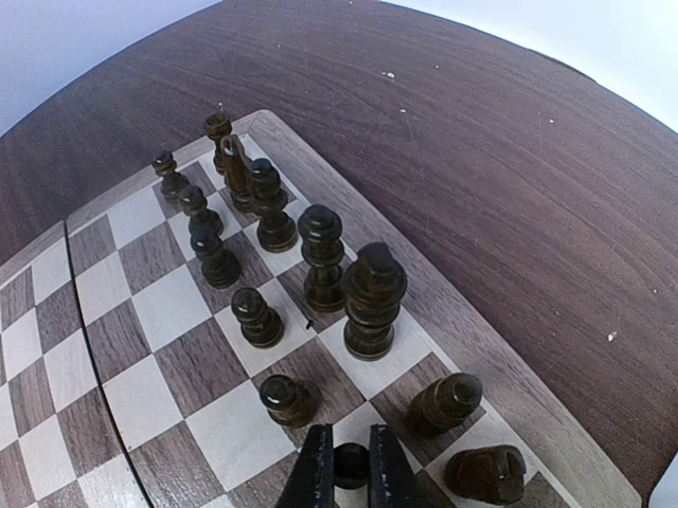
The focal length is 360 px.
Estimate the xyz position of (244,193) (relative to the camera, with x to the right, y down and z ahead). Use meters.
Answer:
(-0.045, -0.026, 0.155)

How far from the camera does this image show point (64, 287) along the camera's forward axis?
0.142 metres

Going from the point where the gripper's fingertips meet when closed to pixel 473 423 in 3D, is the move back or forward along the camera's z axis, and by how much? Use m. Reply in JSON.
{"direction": "forward", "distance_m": 0.018}

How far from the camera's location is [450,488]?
0.315 ft

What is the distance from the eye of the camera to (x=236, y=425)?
11.1cm

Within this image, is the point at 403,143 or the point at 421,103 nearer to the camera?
the point at 403,143

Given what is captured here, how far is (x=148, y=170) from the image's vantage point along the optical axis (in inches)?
7.27

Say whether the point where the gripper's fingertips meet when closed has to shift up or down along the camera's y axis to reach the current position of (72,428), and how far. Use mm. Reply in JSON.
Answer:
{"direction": "down", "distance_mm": 18}

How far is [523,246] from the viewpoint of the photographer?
0.179m

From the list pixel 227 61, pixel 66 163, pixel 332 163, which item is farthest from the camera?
pixel 227 61

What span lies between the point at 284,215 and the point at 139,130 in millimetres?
200

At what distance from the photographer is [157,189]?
0.175m

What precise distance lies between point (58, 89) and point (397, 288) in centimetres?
51.1

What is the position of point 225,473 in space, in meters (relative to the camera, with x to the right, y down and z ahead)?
(-0.040, 0.076, 0.102)

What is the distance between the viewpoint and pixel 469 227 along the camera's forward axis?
18.7 cm

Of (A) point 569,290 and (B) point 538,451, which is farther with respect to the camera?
(A) point 569,290

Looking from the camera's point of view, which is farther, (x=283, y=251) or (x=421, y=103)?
(x=421, y=103)

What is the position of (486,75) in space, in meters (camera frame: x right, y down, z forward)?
(0.128, -0.158, 0.280)

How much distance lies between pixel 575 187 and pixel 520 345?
0.407 feet

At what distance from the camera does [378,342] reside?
0.377 ft

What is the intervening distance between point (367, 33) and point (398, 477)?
38.3 centimetres

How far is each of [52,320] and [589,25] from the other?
1.675ft

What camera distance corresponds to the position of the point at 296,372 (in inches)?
4.83

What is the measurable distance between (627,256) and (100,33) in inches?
24.43

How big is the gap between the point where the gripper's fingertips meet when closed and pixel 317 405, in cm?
2.6

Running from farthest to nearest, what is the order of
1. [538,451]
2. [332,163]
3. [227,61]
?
[227,61] → [332,163] → [538,451]

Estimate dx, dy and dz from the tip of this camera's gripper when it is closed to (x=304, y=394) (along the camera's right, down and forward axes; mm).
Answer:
(-14, -9, 16)
